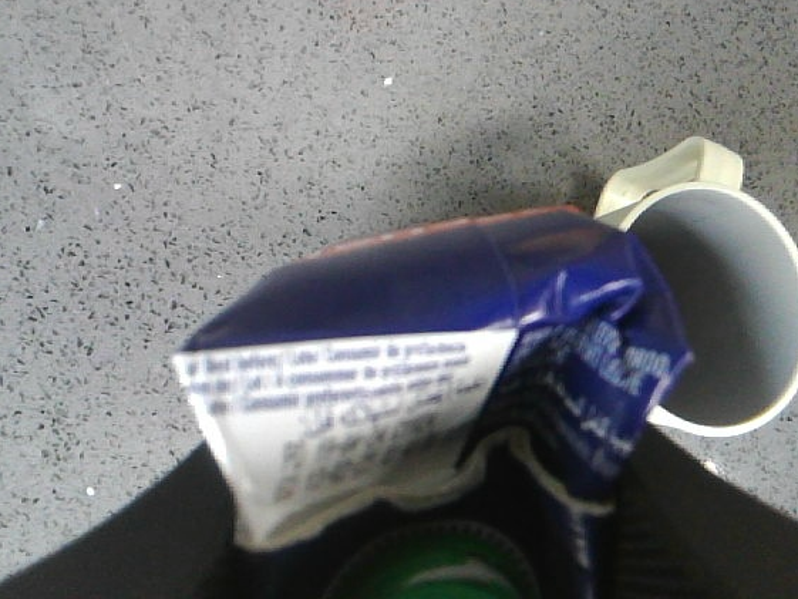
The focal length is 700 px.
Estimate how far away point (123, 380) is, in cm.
26.9
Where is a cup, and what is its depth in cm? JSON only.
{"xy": [729, 258], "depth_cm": 26.6}
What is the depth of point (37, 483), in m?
0.26
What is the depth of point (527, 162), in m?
0.33
